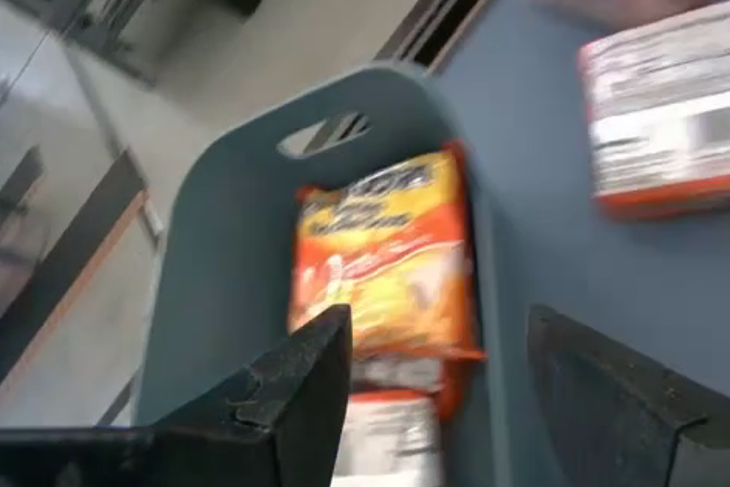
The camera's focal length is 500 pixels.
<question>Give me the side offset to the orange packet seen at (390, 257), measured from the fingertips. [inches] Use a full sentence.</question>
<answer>Taken left-right from the claw, the orange packet seen at (390, 257) is located 0.5 inches to the left.</answer>
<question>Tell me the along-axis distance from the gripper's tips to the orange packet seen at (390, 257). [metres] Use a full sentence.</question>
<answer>Ignoring sideways offset, the orange packet seen at (390, 257) is ahead of the fingertips along the gripper's pointing direction by 0.148 metres.</answer>
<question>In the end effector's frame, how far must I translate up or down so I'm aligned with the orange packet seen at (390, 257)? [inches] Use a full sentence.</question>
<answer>The gripper's vertical error to the orange packet seen at (390, 257), expressed in its own frame, is 1.7 inches down.</answer>
